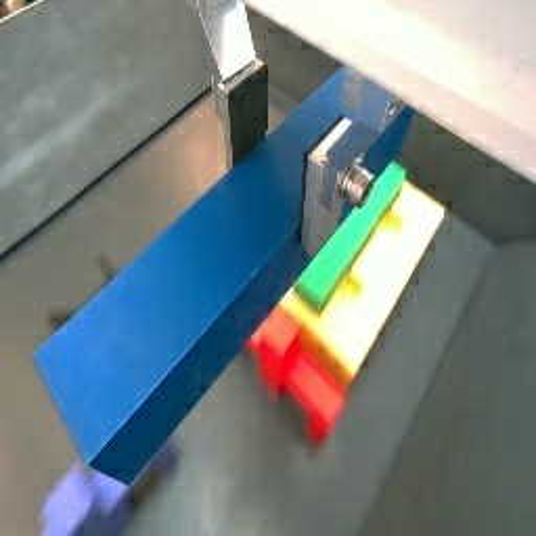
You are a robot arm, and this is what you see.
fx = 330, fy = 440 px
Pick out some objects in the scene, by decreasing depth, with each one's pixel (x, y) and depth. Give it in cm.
- yellow block: [342, 336]; 36.9 cm
- green block: [317, 283]; 36.7 cm
- red block: [285, 363]; 33.3 cm

